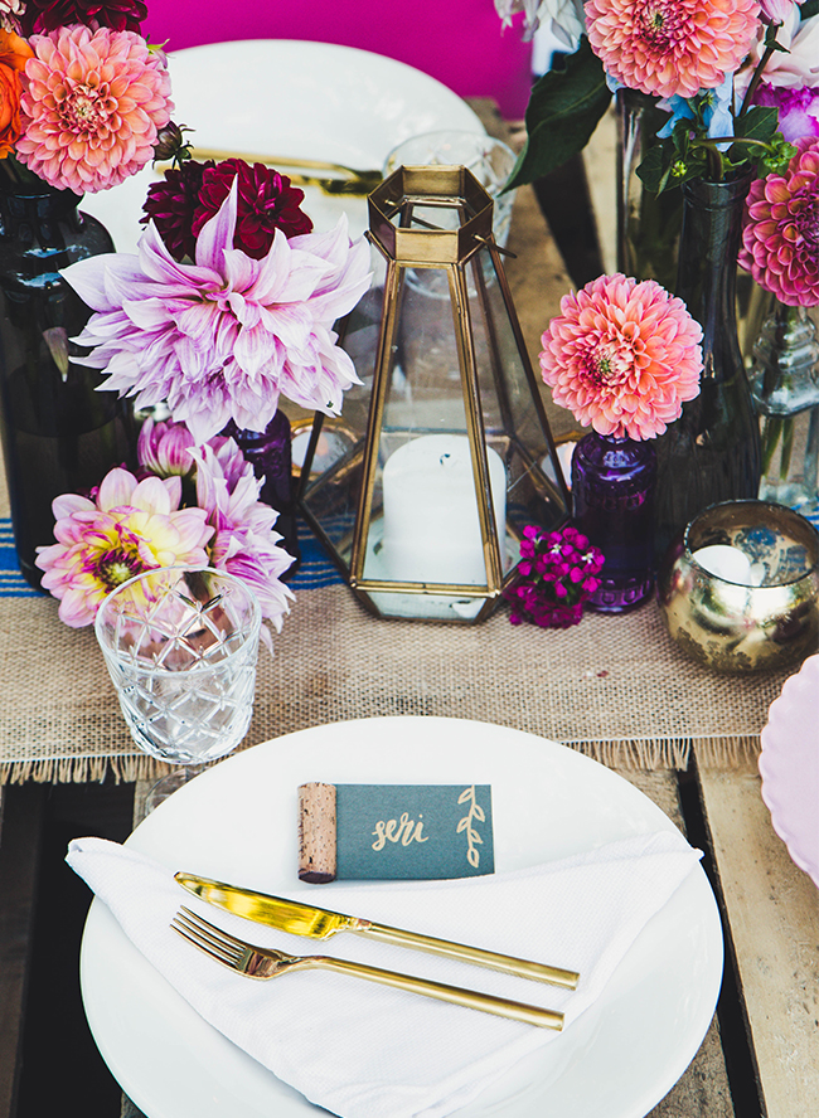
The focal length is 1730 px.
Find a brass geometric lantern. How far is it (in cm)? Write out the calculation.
Pixel: (432, 416)
Opposite edges: (429, 620), (440, 166)
Apparent size = sqrt((440 - 429)**2 + (620 - 166)**2) = 454 px
Real size ~ 23.6 cm
Depth = focal length * real size / apparent size = 1730 * 23.6 / 454 = 89.9 cm
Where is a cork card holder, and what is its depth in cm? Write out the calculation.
Pixel: (395, 831)
Opposite edges: (299, 834), (490, 831)
Apparent size = sqrt((490 - 299)**2 + (834 - 831)**2) = 191 px
Real size ~ 9.1 cm
Depth = focal length * real size / apparent size = 1730 * 9.1 / 191 = 82.4 cm
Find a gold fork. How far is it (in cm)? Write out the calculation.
Pixel: (287, 962)
Opposite edges: (170, 924), (560, 1022)
Apparent size = sqrt((560 - 170)**2 + (1022 - 924)**2) = 402 px
Real size ~ 17.4 cm
Depth = focal length * real size / apparent size = 1730 * 17.4 / 402 = 74.9 cm
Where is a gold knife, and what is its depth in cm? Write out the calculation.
Pixel: (338, 922)
Opposite edges: (175, 876), (576, 978)
Apparent size = sqrt((576 - 175)**2 + (978 - 876)**2) = 414 px
Real size ~ 18.3 cm
Depth = focal length * real size / apparent size = 1730 * 18.3 / 414 = 76.5 cm
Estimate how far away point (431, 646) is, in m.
0.951
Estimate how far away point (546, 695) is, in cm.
92.1
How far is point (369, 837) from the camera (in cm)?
82.0
